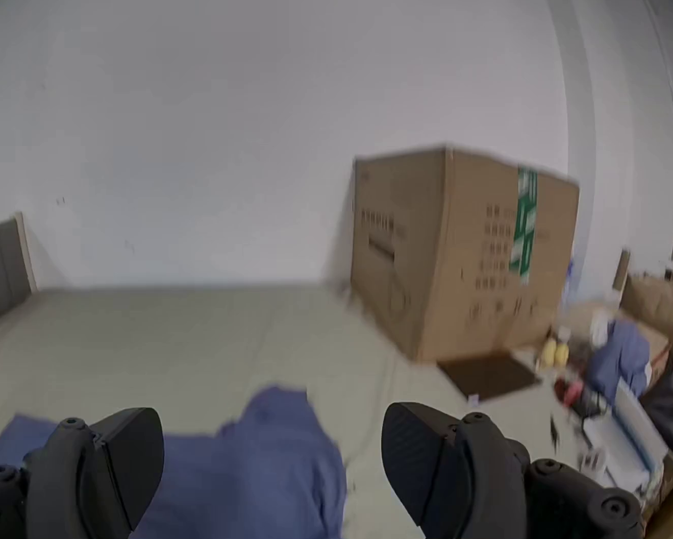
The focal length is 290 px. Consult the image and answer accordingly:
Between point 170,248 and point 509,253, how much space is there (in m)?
1.163

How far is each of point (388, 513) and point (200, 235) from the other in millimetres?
1077

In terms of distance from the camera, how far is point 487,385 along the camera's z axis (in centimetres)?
65.6

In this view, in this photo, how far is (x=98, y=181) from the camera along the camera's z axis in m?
0.891

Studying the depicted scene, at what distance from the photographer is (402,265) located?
2.673ft

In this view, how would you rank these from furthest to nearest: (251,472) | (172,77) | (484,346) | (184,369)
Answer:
(172,77), (484,346), (184,369), (251,472)

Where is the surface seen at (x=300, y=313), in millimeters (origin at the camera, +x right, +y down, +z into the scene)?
(-120, 151, 981)

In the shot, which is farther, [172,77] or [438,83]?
[438,83]

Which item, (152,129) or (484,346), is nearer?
(484,346)

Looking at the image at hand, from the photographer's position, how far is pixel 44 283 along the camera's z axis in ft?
2.957

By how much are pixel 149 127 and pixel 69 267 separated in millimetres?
763

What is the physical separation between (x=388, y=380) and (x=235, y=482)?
423 mm

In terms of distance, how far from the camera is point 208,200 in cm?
102.3

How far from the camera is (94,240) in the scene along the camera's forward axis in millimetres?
951

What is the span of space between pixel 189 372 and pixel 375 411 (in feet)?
1.427

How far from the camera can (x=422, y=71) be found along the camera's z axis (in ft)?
3.333

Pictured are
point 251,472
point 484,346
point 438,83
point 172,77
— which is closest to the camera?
point 251,472

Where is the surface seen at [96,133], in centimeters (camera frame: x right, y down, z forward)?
(-96.6, -59.3, 83.1)

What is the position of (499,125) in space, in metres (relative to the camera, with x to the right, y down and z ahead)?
(0.791, -0.656, 1.135)

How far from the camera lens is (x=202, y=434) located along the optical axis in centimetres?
43.0

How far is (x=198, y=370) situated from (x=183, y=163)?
79.3 cm

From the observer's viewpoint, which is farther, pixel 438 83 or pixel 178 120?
pixel 438 83

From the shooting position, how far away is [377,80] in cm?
100.4
